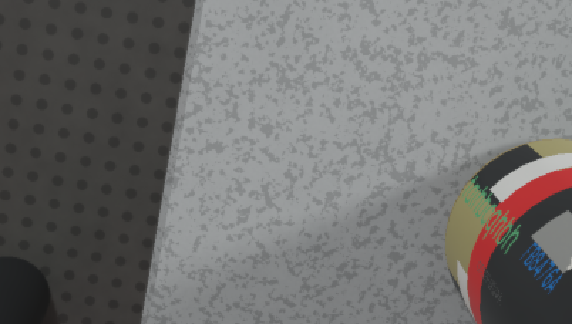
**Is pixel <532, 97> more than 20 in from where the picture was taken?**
no

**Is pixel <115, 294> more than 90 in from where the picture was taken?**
no

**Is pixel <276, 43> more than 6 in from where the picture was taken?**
yes

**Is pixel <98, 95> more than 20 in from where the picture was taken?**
yes

